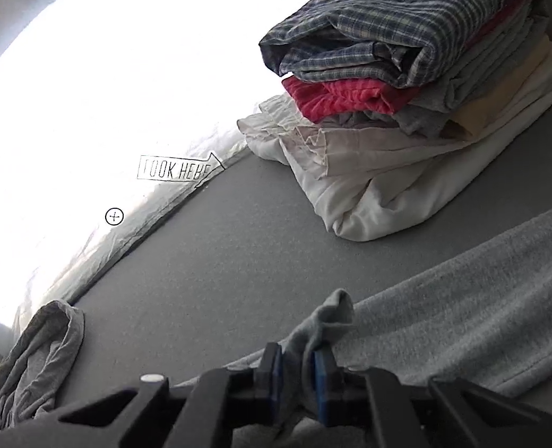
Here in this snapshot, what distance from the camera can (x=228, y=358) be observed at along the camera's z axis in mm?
274

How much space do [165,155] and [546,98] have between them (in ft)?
1.66

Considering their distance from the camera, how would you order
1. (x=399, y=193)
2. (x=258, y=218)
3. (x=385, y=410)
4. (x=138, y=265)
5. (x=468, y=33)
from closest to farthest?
(x=385, y=410) < (x=468, y=33) < (x=399, y=193) < (x=258, y=218) < (x=138, y=265)

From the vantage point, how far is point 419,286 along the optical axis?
201 millimetres

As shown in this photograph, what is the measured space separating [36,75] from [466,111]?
51.5cm

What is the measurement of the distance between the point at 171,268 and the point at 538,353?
36.1 cm

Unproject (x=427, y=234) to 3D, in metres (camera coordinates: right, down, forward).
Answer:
(0.106, 0.007, 0.265)

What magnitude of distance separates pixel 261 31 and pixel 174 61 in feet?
0.44

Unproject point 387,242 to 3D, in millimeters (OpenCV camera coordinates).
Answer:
(81, 13, 280)

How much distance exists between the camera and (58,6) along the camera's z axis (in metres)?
0.41

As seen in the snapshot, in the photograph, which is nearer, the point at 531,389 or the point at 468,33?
the point at 531,389

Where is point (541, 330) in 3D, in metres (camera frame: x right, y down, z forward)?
(0.124, 0.048, 0.150)

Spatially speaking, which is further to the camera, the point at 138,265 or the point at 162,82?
the point at 162,82

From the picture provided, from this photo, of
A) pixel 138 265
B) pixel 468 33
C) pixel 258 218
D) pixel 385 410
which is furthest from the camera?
pixel 138 265

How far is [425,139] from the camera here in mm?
292

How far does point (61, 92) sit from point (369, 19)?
1.419 ft

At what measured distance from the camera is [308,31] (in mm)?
287

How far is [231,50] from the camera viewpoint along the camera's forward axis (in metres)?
0.55

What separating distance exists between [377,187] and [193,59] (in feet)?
1.26

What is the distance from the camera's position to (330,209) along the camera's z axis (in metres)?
0.31

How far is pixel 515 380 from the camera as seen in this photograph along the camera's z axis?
0.14 metres

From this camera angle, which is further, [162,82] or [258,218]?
[162,82]

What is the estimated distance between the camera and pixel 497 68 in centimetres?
27.4
